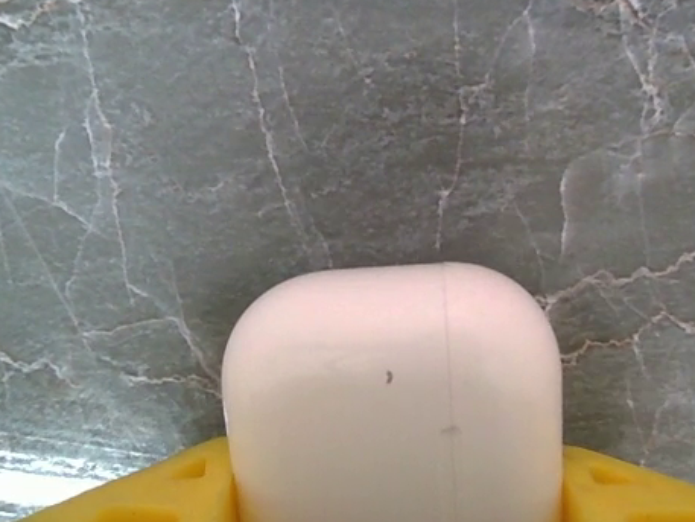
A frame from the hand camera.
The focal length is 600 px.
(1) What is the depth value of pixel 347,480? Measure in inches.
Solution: Roughly 2.8in
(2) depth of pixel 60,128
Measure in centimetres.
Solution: Roughly 8.8cm
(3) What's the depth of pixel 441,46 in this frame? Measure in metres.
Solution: Roughly 0.081m
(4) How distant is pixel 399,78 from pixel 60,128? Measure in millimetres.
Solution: Roughly 49mm
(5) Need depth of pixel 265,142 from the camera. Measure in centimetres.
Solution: Roughly 8.6cm
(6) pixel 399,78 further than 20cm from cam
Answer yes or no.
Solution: No
